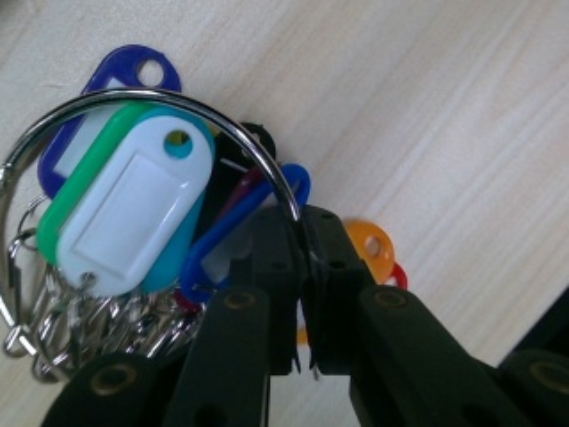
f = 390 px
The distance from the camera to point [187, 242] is 85 mm.
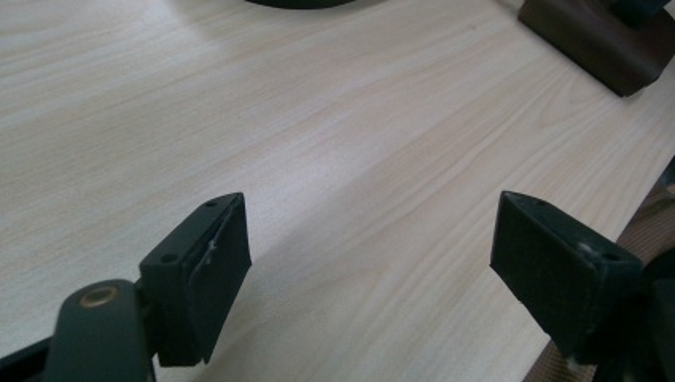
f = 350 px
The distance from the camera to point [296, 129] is 162 mm.
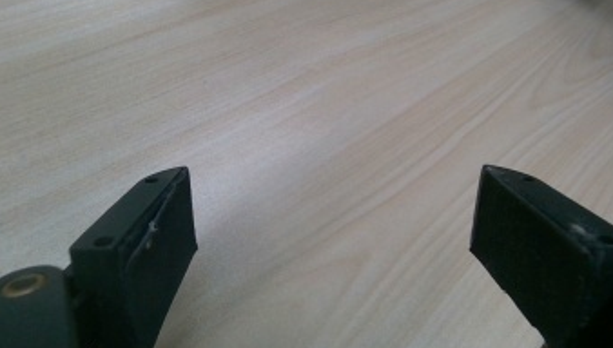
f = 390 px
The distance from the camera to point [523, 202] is 80 mm.
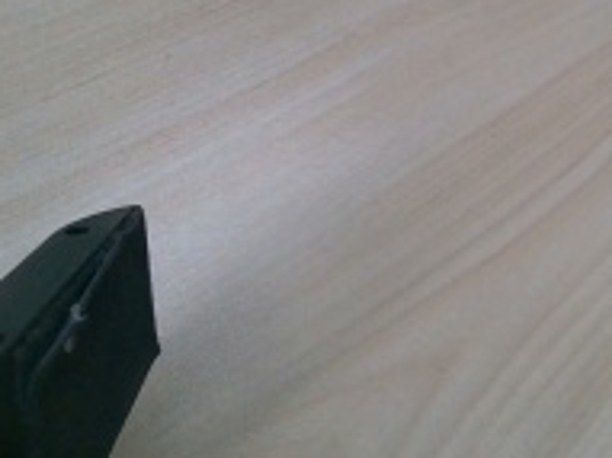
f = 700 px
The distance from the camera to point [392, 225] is 158 mm.
